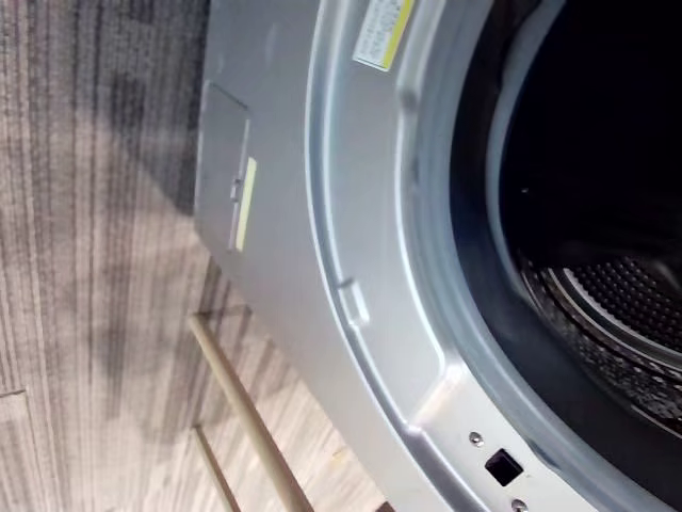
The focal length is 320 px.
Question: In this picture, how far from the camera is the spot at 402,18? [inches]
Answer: Around 7.2 in.

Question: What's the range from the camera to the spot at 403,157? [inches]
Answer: It's roughly 7.6 in from the lens.

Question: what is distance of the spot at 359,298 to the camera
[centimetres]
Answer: 21.6 cm.

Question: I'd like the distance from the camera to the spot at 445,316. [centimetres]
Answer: Depth: 18.7 cm.

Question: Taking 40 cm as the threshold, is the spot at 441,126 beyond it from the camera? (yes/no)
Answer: No

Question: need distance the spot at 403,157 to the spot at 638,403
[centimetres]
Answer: Approximately 24.2 cm.

